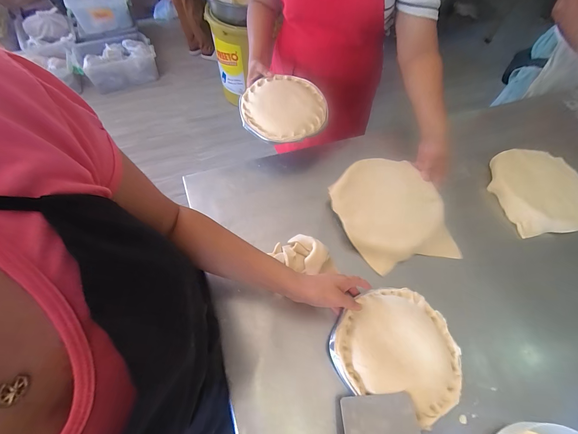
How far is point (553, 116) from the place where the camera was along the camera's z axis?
0.775 metres

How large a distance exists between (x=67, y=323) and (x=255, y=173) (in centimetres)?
47.7

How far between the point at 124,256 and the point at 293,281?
232mm

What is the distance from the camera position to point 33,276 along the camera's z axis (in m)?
0.142

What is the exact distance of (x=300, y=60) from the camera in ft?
2.400

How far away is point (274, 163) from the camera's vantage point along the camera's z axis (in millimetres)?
611

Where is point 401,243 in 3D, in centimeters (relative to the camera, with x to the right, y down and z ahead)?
(21.6, 5.1, 50.4)

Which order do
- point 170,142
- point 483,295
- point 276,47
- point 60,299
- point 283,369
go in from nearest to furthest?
1. point 60,299
2. point 283,369
3. point 483,295
4. point 276,47
5. point 170,142

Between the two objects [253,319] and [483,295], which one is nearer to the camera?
[253,319]

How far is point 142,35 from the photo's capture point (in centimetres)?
205.8

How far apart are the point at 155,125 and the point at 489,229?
2164 mm

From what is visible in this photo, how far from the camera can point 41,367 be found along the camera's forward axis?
14.4 centimetres

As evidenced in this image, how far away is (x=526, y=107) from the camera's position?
0.795m

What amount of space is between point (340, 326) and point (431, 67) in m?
0.665

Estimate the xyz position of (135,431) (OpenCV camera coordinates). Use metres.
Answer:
(-0.101, 0.141, 0.173)

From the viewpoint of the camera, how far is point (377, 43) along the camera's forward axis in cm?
64.1

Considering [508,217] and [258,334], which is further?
[508,217]

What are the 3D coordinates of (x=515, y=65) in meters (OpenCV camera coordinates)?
(0.923, -0.617, 1.069)

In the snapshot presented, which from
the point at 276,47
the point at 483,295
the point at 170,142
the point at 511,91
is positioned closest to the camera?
the point at 483,295

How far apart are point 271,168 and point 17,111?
474mm

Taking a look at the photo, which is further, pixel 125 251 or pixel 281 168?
pixel 281 168

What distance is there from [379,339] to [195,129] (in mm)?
1890

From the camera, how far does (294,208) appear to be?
549mm
